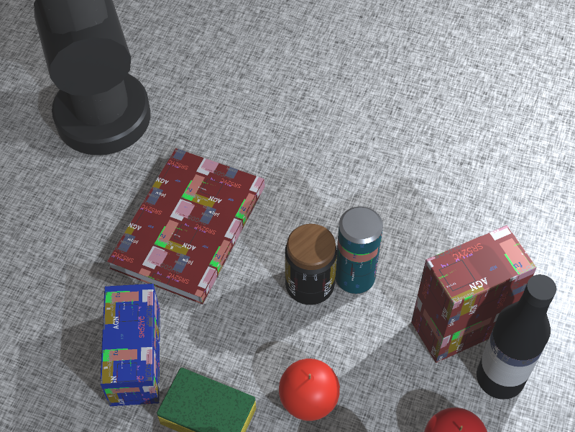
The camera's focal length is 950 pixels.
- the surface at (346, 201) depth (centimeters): 131.7
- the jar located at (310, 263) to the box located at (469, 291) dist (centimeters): 19.6
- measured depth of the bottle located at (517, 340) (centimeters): 103.8
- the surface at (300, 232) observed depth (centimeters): 116.6
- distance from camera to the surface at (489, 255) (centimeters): 108.4
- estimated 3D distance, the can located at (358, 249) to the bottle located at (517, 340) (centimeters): 21.7
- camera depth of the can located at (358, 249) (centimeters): 114.0
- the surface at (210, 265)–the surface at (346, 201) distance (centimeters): 21.4
